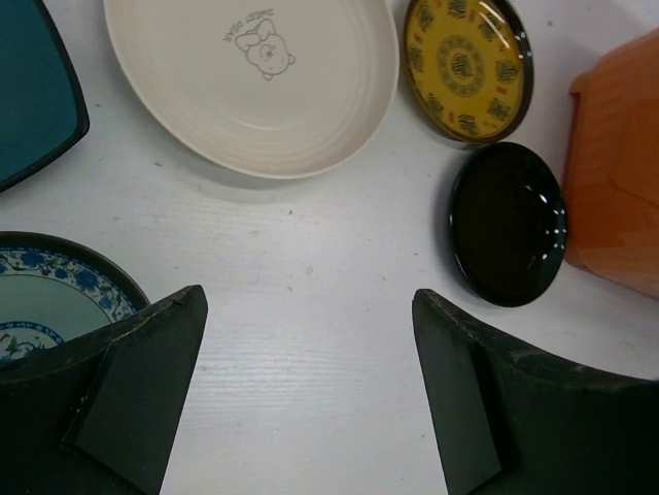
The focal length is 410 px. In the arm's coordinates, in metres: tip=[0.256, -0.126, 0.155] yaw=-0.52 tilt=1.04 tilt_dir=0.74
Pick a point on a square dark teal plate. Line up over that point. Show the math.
Square dark teal plate: pixel (44, 119)
Going straight down, the gripper lands at: (221, 290)
Gap right in the picture ≈ -0.102 m
Gap up in the picture ≈ 0.093 m
Picture right, in the arm's axes = (cos(yaw), sin(yaw)) = (cos(-0.52), sin(-0.52)) = (0.868, -0.497)
Picture up, in the arm's axes = (-sin(yaw), cos(yaw)) = (0.497, 0.868)
Move = gap right * picture right + gap up * picture up = -0.102 * (0.868, -0.497) + 0.093 * (0.497, 0.868) = (-0.042, 0.131) m
New position = tip + move = (0.256, -0.126) + (-0.042, 0.131) = (0.214, 0.005) m
Length of the move = sqrt((-0.042)^2 + 0.131^2) = 0.138 m
Lined up before moving (within 0.02 m)? 0.138 >= 0.02, so no
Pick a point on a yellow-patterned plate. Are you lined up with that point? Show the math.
Yellow-patterned plate: pixel (467, 48)
Going straight down, the gripper lands at: (221, 290)
Gap right in the picture ≈ 0.214 m
Gap up in the picture ≈ 0.216 m
Picture right, in the arm's axes = (cos(yaw), sin(yaw)) = (cos(-0.52), sin(-0.52)) = (0.868, -0.497)
Picture up, in the arm's axes = (-sin(yaw), cos(yaw)) = (0.497, 0.868)
Move = gap right * picture right + gap up * picture up = 0.214 * (0.868, -0.497) + 0.216 * (0.497, 0.868) = (0.293, 0.081) m
New position = tip + move = (0.256, -0.126) + (0.293, 0.081) = (0.549, -0.045) m
Length of the move = sqrt(0.293^2 + 0.081^2) = 0.304 m
Lined up (within 0.02 m)? 0.304 >= 0.02, so no
